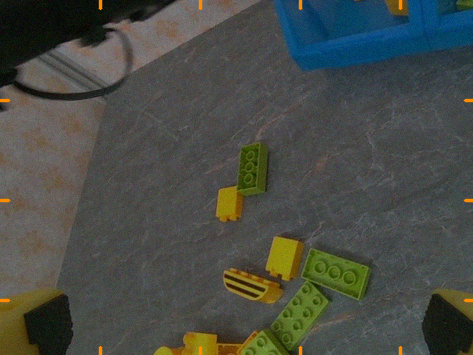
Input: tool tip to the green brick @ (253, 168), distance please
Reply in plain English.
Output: Estimated at 36.0 cm.
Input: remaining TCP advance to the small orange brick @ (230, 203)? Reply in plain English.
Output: Roughly 32.8 cm ahead of the tips.
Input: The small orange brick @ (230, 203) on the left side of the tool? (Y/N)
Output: Y.
